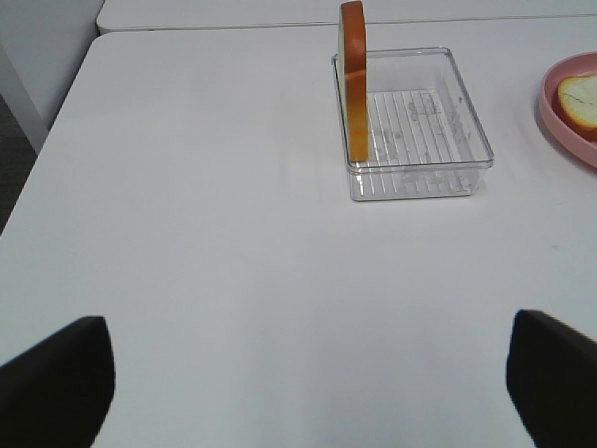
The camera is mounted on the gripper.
### teleop check: sideways distance from claw to the bread slice at (353, 50)?
[a] left 43 mm
[b] right 43 mm
b

### Which way, up or down in the wrist camera picture, should the jaws move so they point straight at the bread slice at (353, 50)?
[a] up
[b] down
a

### How far away along the pointing direction is the bread slice at (353, 50) from the gripper fingertips?
[a] 357 mm
[b] 731 mm
[c] 1499 mm
[d] 174 mm
a

